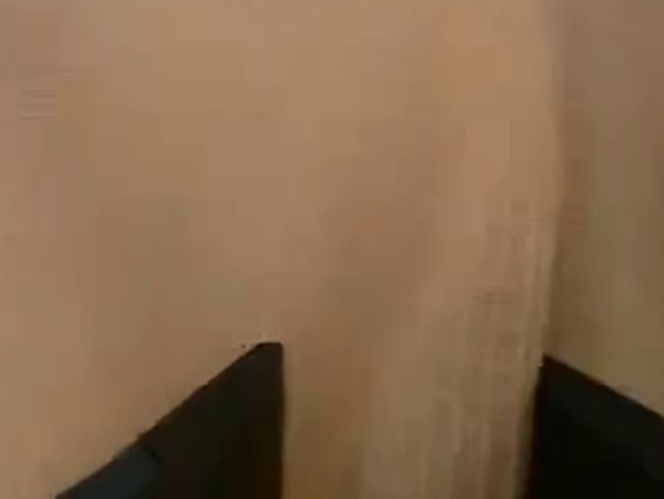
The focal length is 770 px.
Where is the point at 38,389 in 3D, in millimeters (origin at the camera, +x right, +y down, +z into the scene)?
(-56, 27, 145)

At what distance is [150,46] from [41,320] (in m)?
0.056

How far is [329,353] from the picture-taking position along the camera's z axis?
129 mm

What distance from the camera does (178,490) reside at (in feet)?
0.208

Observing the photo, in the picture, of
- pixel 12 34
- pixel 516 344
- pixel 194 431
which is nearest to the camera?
pixel 194 431

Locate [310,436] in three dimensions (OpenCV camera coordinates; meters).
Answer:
(-0.004, 0.031, 0.128)

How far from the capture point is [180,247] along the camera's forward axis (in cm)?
13.9

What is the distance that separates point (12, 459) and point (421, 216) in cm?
9.1

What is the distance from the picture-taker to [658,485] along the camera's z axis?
0.065 m

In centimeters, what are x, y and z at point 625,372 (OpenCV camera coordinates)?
(4.6, 1.9, 11.9)

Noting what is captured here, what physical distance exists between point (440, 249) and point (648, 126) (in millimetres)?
37

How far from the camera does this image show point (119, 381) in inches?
5.56

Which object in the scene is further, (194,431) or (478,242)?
(478,242)

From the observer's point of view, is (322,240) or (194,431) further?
(322,240)

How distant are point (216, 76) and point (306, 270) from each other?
1.52 inches

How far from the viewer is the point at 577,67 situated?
0.401 feet

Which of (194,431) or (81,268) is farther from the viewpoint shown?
(81,268)

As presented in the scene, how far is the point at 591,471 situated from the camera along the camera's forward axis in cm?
7.6

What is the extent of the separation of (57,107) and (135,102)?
16 millimetres

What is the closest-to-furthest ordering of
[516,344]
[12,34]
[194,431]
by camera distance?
[194,431], [516,344], [12,34]

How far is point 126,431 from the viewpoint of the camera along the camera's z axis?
14.0 cm

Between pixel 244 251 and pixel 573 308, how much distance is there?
0.056m

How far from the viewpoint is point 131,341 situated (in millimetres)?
141
